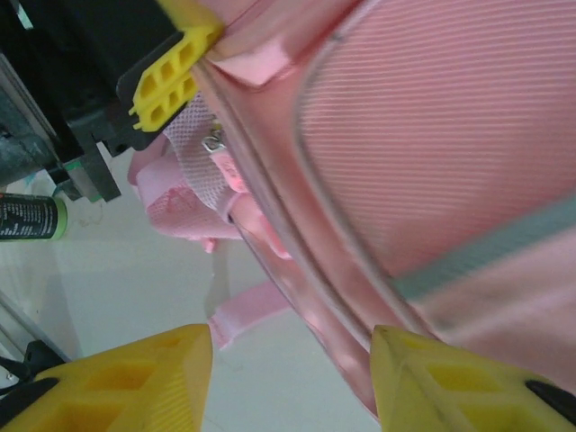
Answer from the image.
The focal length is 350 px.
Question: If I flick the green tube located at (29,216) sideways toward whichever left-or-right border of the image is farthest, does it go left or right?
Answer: right

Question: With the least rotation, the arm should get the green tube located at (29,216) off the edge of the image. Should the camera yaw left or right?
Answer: right

